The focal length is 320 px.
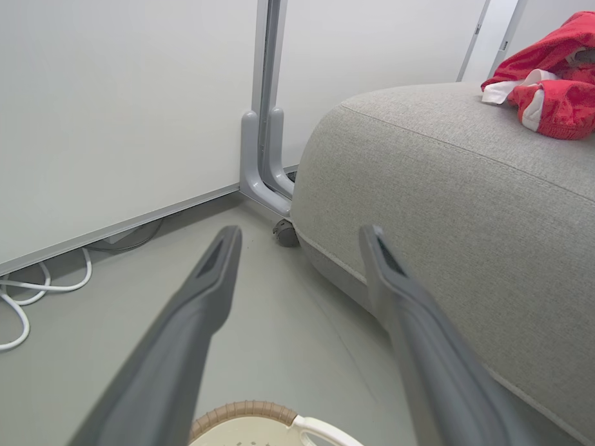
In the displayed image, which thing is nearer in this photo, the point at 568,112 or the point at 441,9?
the point at 568,112

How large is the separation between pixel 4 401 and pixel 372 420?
0.459 metres

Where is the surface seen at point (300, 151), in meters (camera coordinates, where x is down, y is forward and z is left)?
(-0.192, 0.832, -0.010)

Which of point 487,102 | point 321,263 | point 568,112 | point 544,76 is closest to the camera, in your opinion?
point 568,112

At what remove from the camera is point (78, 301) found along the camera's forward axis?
20.02 inches

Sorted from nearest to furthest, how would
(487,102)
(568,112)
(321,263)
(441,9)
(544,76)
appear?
(568,112)
(544,76)
(487,102)
(321,263)
(441,9)

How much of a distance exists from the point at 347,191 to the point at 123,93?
35.7 centimetres

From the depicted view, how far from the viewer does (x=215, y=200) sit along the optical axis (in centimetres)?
79.2

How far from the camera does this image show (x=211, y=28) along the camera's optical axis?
500 mm

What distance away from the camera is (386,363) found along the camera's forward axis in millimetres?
482

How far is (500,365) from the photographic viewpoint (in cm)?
33.4

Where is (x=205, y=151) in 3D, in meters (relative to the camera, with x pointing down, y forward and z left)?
(-0.139, 0.614, 0.179)

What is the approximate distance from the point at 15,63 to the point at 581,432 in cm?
73.1

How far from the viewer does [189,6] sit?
1.512 ft

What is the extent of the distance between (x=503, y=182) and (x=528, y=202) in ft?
0.097

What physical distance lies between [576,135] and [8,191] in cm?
68.8

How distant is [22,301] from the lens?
48.8 centimetres

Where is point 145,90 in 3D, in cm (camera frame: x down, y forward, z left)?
(-20.3, 47.7, 23.2)

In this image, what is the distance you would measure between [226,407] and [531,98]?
1.402 ft

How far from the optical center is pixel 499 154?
12.13 inches

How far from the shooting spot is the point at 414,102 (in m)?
0.402

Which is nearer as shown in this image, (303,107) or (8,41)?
(8,41)

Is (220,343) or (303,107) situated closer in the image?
(220,343)
